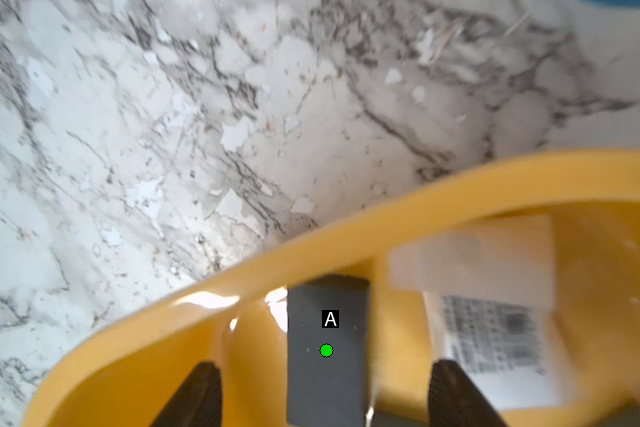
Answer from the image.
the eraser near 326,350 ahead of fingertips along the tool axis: 2 centimetres
